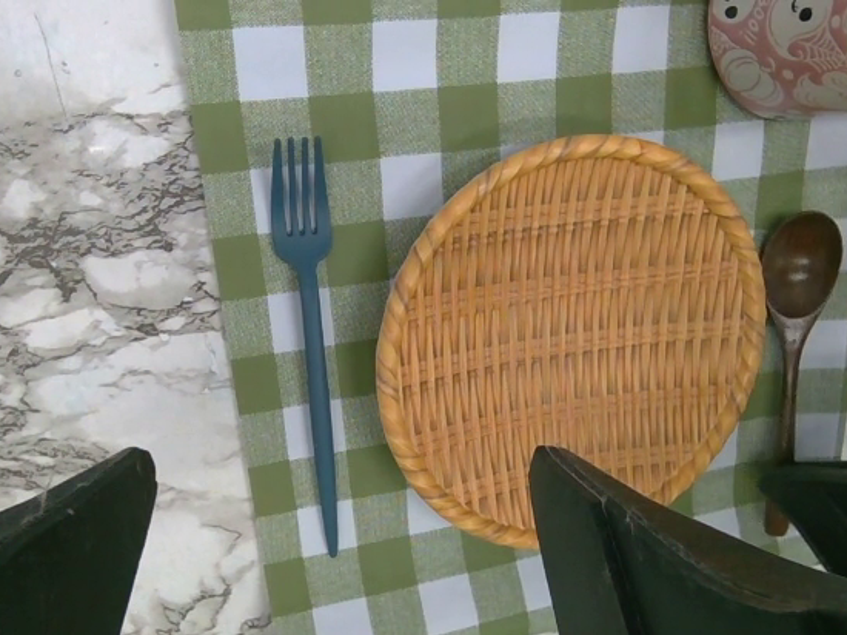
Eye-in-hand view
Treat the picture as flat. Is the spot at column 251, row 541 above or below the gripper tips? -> below
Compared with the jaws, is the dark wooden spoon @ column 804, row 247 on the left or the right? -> right
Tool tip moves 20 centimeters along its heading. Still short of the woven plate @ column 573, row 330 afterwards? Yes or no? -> no
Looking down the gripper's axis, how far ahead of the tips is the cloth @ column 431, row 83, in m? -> ~0.168 meters
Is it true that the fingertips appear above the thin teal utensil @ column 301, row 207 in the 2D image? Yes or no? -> no
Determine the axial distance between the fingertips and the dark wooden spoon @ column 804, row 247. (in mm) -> ~156 millimeters
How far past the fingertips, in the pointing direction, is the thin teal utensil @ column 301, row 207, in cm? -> ~13.3 centimeters
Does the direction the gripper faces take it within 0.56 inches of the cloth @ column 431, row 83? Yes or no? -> no
